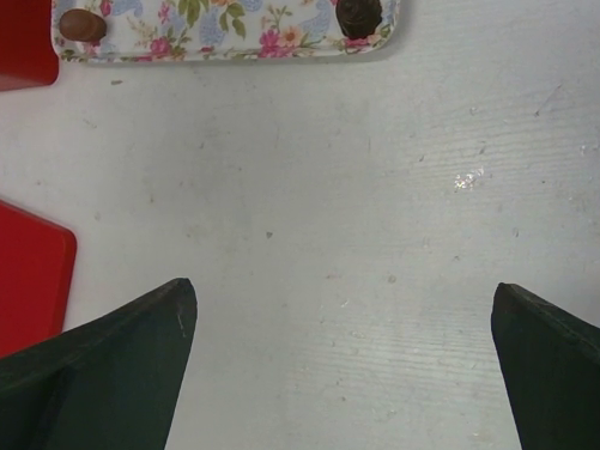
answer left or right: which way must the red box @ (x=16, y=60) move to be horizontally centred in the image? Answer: right
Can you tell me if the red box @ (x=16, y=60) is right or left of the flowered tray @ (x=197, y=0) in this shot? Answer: left
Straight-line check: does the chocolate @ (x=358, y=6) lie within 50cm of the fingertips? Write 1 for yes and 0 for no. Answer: 1
